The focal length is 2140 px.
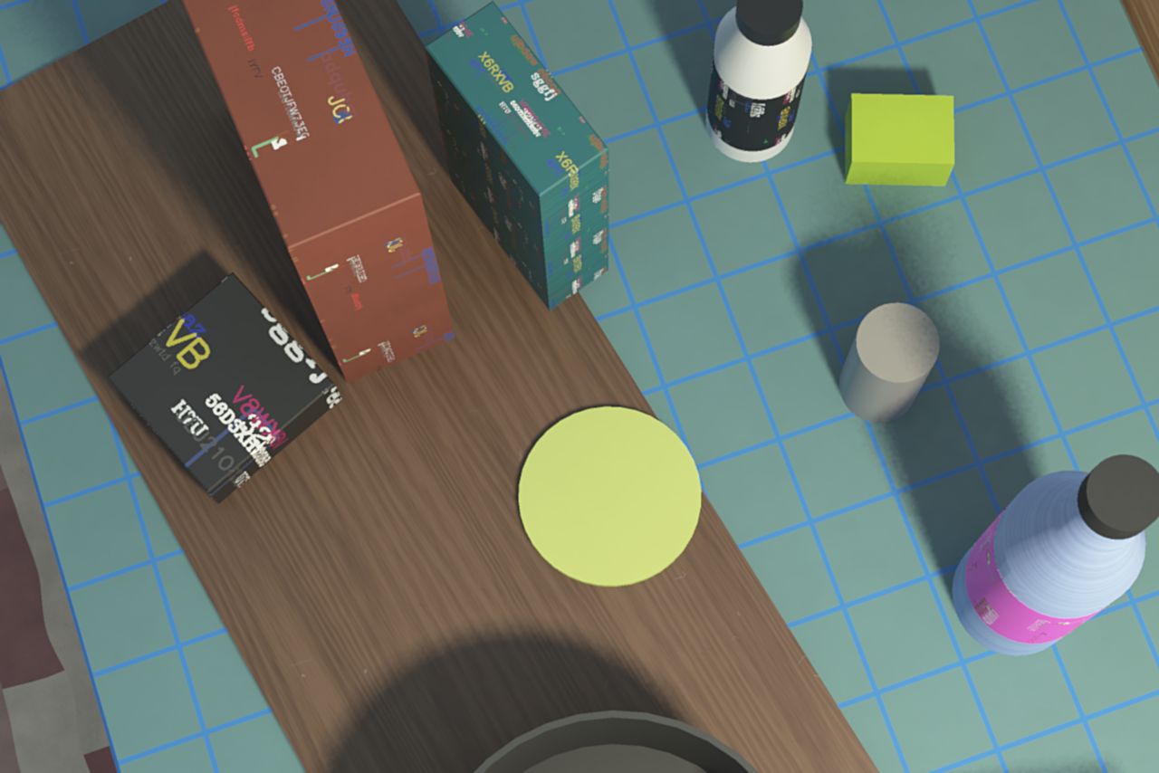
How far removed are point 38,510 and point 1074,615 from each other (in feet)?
3.441

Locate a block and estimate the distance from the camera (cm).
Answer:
[899,139], 106.4 cm

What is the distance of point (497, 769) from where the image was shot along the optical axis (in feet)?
3.106

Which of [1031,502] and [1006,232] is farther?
[1006,232]

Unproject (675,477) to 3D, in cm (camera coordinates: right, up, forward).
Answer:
(4.7, -4.5, 104.6)

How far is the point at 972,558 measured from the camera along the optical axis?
0.983 meters

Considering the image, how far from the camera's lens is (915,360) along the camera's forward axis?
988 millimetres

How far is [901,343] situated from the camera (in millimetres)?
990

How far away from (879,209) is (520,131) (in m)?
0.246

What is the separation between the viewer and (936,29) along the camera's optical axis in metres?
1.113

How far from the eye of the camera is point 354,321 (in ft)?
3.220

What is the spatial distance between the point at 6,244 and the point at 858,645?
474mm

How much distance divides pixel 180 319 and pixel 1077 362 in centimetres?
44.4

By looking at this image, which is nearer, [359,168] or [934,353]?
[359,168]

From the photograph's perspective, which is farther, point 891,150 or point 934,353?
point 891,150

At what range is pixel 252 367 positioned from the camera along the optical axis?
40.81 inches

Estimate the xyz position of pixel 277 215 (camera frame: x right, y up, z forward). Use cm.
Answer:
(-12.3, 6.9, 86.7)

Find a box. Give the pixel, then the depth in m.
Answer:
(225, 387), 1.034 m

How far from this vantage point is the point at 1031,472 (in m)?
1.051
